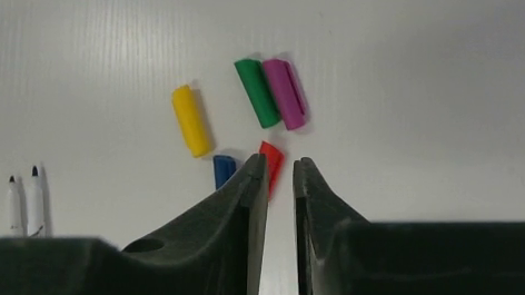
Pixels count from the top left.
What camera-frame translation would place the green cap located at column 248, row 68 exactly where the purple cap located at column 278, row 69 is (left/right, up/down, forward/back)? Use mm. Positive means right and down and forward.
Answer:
[17, 1, -2]
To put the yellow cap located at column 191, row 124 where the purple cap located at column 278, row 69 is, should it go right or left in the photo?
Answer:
right
